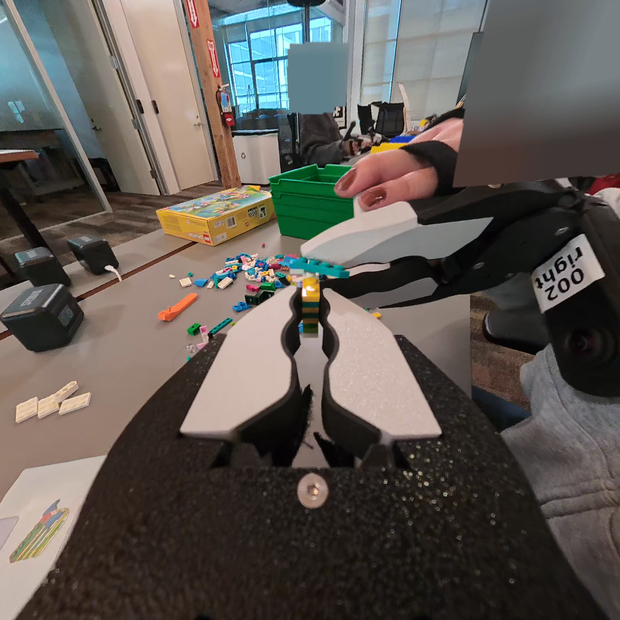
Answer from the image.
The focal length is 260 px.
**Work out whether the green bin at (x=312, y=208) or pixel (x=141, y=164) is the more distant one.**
pixel (x=141, y=164)

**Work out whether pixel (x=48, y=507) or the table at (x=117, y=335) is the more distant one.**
the table at (x=117, y=335)

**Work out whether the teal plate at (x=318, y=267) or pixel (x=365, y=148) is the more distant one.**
pixel (x=365, y=148)

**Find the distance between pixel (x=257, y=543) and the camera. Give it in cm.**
~4.3 centimetres

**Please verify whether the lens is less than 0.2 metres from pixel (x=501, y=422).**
nope

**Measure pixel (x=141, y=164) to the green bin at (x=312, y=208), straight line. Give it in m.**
~4.697 metres

